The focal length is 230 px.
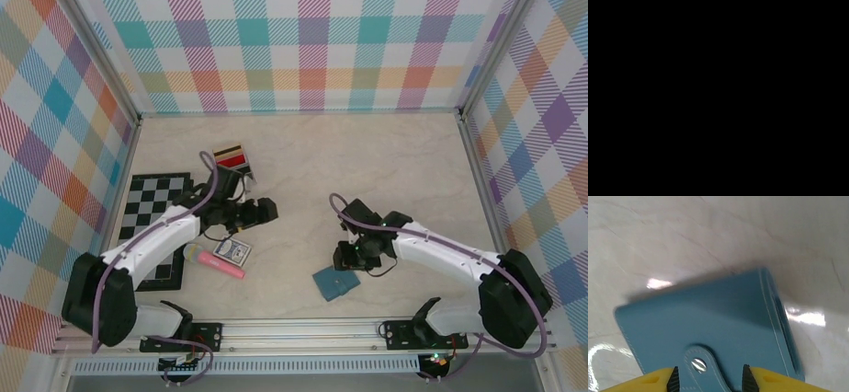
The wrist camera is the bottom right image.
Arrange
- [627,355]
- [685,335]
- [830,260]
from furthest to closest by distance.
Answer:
1. [627,355]
2. [685,335]
3. [830,260]

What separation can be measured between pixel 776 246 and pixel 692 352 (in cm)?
7.9

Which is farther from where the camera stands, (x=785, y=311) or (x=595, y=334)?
(x=595, y=334)

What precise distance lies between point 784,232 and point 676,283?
0.071 metres

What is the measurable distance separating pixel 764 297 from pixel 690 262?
0.163 feet

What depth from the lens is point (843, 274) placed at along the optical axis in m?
0.116

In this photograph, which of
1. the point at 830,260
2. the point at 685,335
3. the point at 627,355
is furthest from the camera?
the point at 627,355

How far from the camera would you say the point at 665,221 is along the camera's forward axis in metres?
0.130

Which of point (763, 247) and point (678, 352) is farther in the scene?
point (678, 352)

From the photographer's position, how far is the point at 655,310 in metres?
0.138

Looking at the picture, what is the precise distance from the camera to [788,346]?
0.412 ft

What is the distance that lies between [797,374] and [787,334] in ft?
0.084

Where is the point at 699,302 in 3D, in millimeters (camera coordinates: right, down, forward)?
(-11, 5, 127)

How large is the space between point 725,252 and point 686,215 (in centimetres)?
3.0

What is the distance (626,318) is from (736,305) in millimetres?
76

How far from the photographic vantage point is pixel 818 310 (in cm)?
12.6

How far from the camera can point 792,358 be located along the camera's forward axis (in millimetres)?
129

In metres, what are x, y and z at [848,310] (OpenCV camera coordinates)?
(0.068, 0.009, 0.122)

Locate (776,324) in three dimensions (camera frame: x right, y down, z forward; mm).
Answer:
(30, 16, 119)

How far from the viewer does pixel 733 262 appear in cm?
12.9

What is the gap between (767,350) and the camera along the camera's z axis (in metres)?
0.126

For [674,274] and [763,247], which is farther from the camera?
[674,274]

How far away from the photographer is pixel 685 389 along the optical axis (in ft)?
0.517
